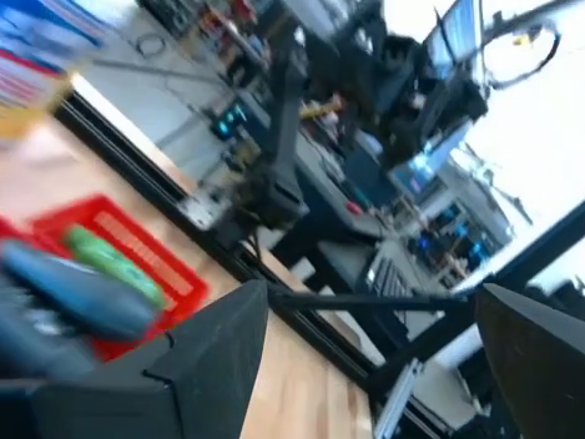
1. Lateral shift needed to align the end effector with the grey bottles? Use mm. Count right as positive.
-211
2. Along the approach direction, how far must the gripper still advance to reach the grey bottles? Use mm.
182
